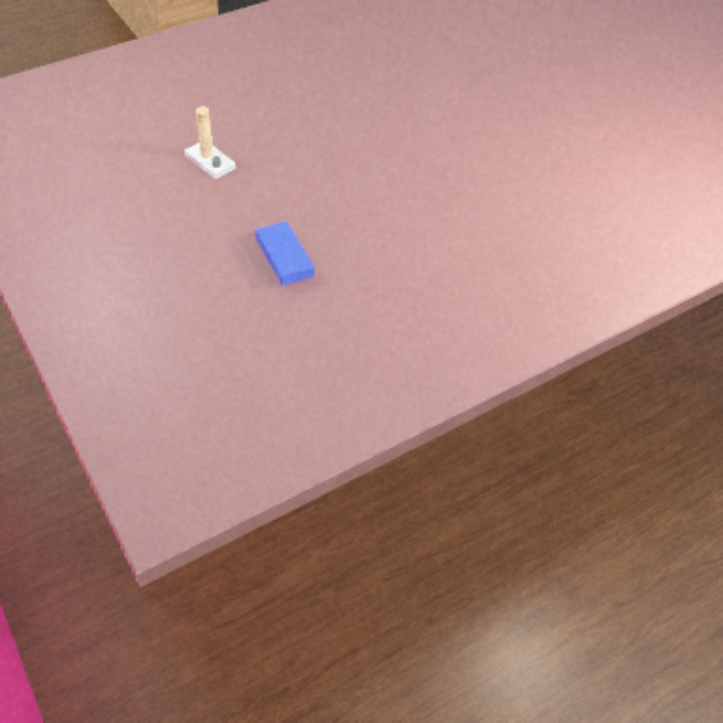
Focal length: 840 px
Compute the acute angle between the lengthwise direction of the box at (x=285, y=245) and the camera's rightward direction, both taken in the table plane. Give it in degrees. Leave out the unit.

65

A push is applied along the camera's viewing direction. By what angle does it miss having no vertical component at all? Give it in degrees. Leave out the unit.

51

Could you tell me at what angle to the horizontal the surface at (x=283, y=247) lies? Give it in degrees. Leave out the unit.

0

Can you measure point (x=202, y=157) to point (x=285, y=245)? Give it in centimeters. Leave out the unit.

21.8

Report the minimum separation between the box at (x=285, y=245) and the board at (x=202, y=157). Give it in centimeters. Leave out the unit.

13.3

